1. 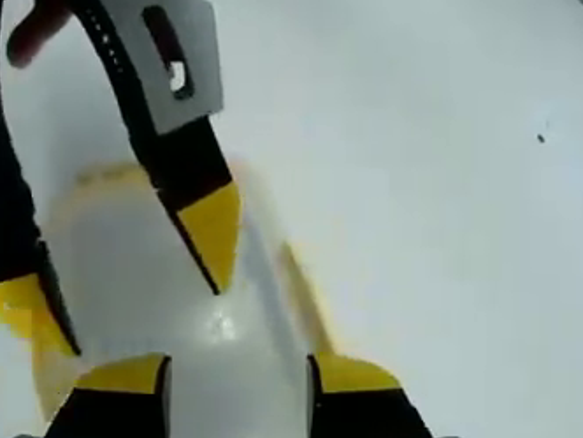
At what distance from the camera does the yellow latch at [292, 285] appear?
About 231 millimeters.
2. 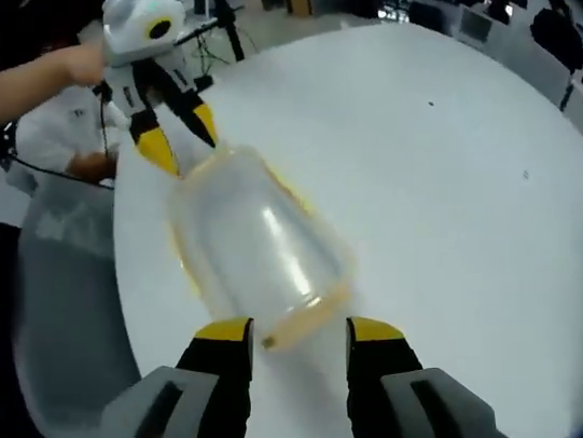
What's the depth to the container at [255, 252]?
About 246 millimeters.
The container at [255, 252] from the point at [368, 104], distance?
About 298 millimeters.
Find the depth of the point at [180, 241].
About 273 millimeters.
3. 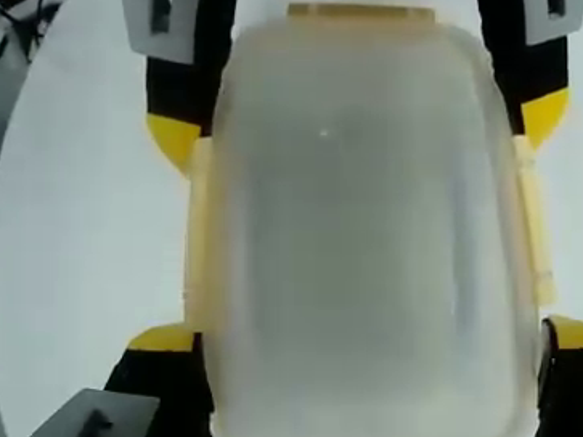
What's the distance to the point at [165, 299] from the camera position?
About 175 millimeters.
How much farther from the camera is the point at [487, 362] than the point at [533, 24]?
About 72 millimeters.
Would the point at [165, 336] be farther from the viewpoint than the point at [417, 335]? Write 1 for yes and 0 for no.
0
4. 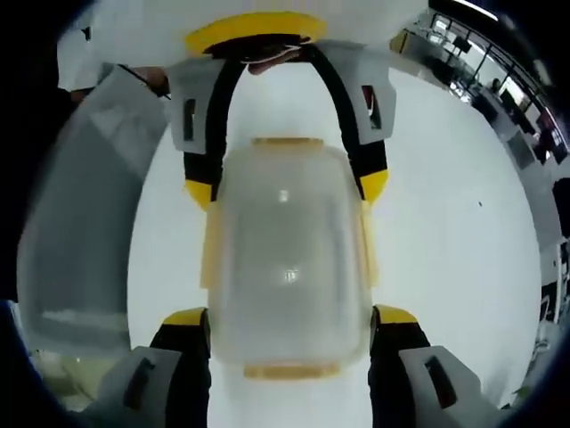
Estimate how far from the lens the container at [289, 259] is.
About 161 millimeters.
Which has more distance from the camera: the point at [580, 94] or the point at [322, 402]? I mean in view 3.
The point at [580, 94].
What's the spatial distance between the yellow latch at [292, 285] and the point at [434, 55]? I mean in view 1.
About 278 millimeters.
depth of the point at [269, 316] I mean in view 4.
About 140 millimeters.
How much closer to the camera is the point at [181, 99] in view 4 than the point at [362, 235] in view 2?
155 millimeters.
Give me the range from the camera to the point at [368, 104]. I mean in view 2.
About 335 millimeters.
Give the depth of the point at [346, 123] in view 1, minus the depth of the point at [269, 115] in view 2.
-76 millimeters.
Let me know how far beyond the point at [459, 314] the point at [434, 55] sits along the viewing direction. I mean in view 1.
About 97 millimeters.
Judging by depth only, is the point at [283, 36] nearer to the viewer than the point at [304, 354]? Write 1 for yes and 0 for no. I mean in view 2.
0
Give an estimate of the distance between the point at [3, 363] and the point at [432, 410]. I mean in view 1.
About 283 millimeters.
